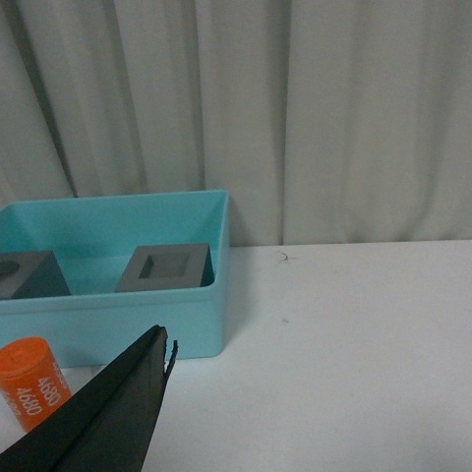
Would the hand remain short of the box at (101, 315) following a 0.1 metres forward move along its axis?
yep
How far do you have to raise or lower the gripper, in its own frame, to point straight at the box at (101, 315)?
0.182 metres down
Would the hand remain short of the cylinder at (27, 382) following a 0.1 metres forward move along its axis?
yep
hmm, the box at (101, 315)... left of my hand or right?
left
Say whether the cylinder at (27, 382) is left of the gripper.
yep
